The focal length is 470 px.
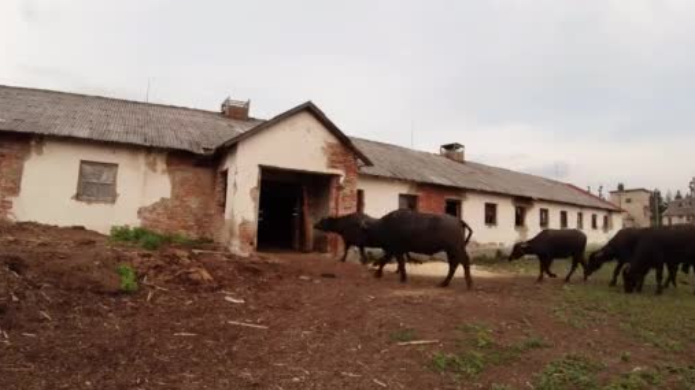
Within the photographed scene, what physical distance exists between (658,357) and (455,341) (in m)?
2.46

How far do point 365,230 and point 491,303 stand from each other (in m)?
4.37

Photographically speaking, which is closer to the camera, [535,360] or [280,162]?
[535,360]

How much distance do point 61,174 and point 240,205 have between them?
17.4 feet

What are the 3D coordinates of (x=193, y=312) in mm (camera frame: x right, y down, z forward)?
(-2152, 1650, 6484)

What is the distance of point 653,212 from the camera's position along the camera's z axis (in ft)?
157

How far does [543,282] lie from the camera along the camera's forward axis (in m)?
12.7

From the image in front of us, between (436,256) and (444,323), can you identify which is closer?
(444,323)

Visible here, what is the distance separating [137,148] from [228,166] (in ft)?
9.41

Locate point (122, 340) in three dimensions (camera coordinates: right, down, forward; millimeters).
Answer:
(-2585, 1670, 5285)

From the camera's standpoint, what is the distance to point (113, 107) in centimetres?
1764

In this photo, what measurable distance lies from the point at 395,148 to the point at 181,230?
1417cm

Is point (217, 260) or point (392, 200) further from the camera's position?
point (392, 200)

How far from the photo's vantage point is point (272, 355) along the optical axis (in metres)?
5.24

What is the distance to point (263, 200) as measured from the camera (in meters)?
20.0

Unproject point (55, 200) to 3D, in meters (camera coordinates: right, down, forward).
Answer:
(-8.22, 0.16, 12.81)

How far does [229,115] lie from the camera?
20.7 m

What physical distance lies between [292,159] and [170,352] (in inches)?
349

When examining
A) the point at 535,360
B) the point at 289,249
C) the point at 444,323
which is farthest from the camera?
the point at 289,249

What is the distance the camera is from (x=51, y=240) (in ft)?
35.0

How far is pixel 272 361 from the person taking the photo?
505 cm

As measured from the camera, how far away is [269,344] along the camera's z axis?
18.2 feet

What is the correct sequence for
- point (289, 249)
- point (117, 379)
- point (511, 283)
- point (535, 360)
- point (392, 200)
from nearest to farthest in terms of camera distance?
point (117, 379)
point (535, 360)
point (511, 283)
point (289, 249)
point (392, 200)
